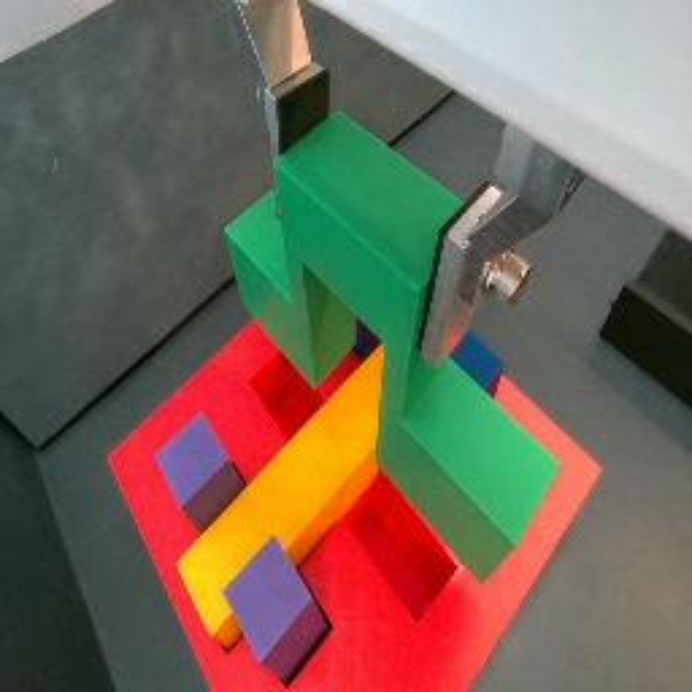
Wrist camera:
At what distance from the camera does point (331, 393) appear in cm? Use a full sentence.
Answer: The camera sees point (331, 393) at a depth of 29.6cm.
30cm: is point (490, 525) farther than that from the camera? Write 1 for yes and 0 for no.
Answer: 0
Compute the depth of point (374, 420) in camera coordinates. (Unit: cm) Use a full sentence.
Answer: Point (374, 420) has a depth from the camera of 25.3cm.
